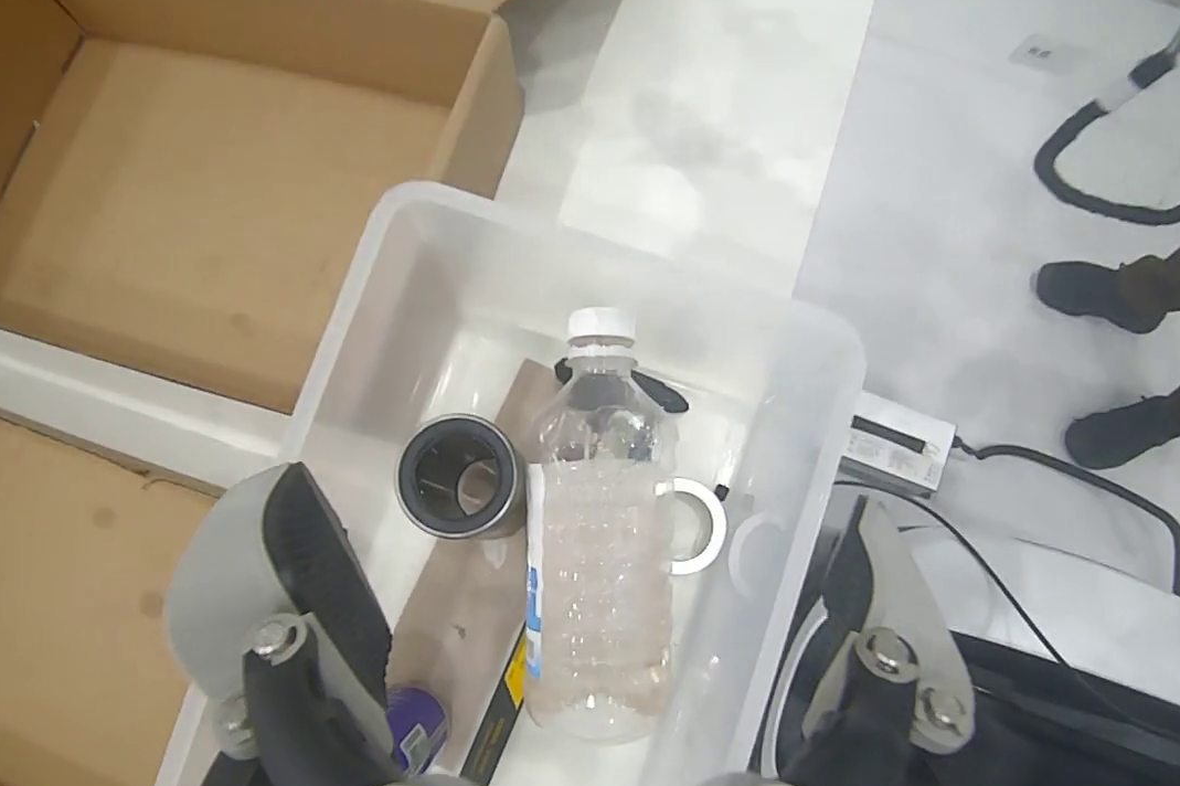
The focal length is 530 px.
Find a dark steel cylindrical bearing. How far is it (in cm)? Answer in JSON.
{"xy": [459, 478], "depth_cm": 24.2}
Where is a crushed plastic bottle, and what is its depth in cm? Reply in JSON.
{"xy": [597, 551], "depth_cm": 20.6}
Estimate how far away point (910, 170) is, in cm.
108.5
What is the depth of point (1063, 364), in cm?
100.8
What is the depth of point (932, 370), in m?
1.014
